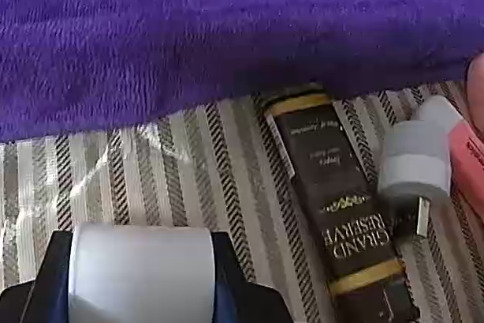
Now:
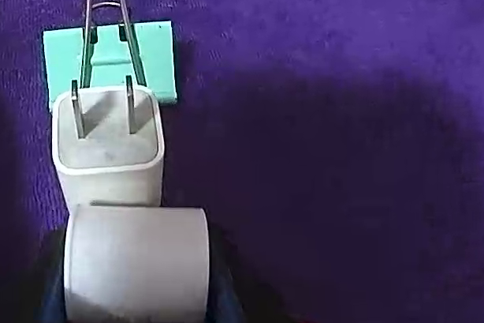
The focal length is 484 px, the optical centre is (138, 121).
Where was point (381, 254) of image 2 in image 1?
out of view
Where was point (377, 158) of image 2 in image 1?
out of view
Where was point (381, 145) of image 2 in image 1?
out of view
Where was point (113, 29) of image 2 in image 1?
out of view
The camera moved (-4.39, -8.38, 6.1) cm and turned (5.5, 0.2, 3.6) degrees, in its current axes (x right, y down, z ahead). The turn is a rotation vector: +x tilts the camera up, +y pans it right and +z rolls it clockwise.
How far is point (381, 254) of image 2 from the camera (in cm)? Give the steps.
Same point in image 1: out of view, so can't triangulate
Depth by eye ≈ 12.4 cm
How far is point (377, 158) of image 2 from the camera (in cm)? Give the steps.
Same point in image 1: out of view, so can't triangulate
Depth by eye ≈ 14.3 cm
